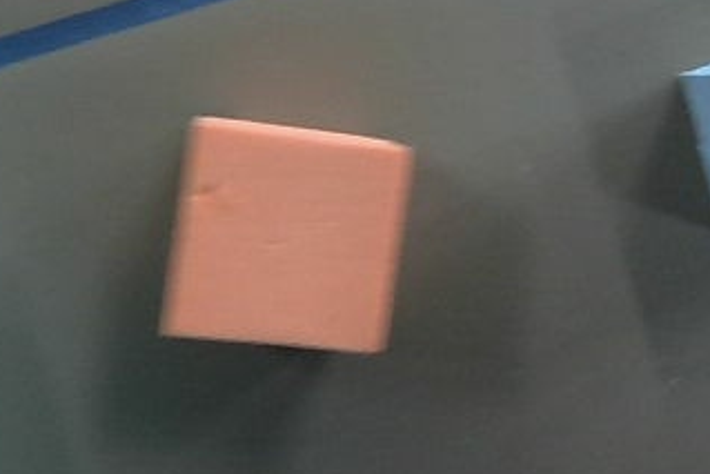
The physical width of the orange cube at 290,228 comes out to 6.5 centimetres.
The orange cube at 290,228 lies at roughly 29.9 centimetres from the camera.
